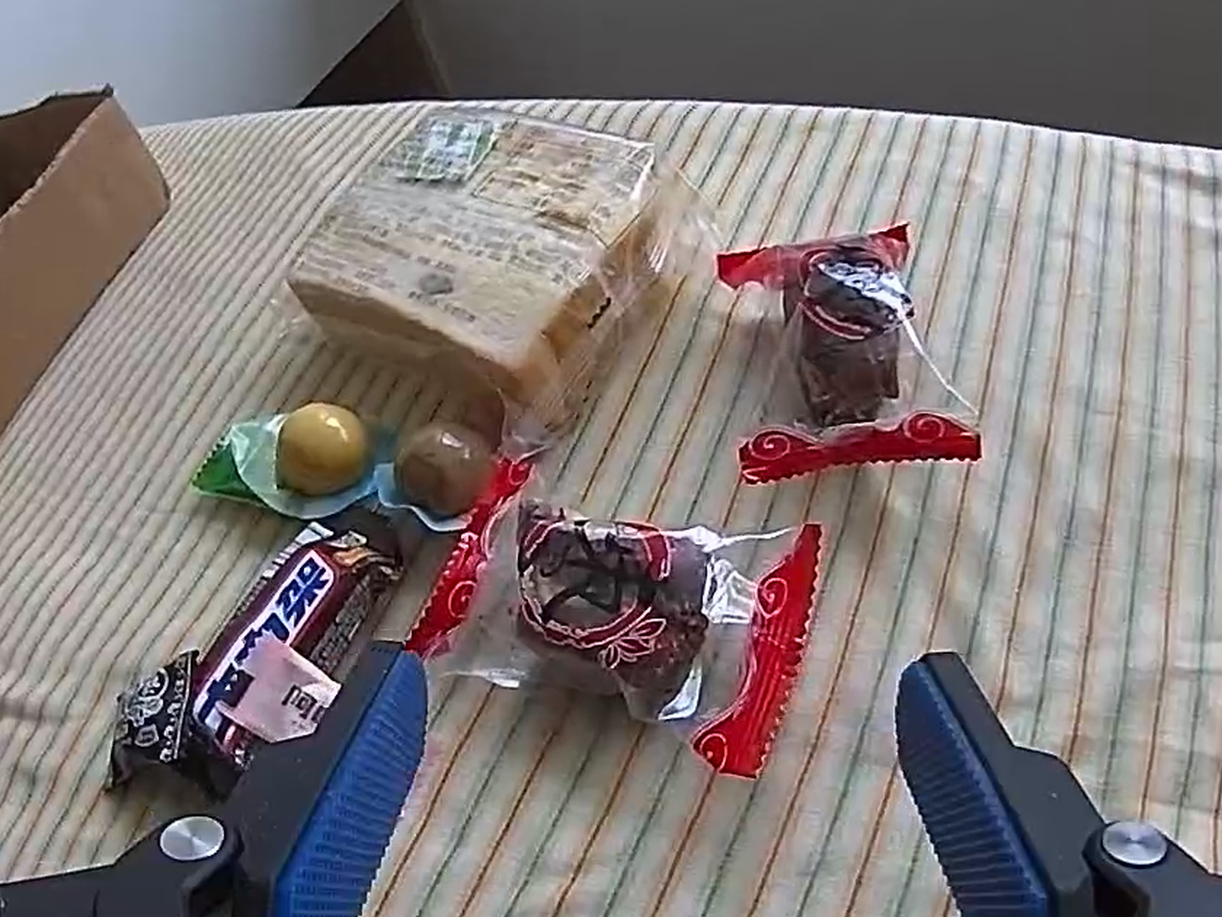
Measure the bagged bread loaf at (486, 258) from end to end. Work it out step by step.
True span ≈ 8.1 cm
Opposite edges: (413, 362), (579, 129)
Span in the image = √((579 - 413)² + (362 - 129)²) = 286 px
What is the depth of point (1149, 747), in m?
0.157
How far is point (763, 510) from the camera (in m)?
0.213
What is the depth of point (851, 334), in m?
0.200
